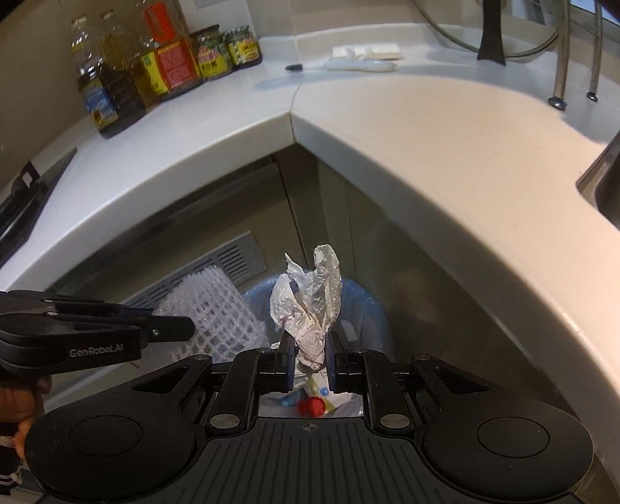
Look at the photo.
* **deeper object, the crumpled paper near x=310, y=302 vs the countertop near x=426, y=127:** countertop
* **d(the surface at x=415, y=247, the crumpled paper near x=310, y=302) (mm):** 126
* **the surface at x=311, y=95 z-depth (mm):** 288
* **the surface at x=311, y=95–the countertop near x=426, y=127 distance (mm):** 150
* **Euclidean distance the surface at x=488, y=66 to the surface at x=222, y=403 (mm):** 578
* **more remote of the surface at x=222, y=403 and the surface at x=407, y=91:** surface at x=407, y=91
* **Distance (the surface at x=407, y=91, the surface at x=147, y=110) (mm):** 523
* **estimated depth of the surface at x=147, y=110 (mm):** 484
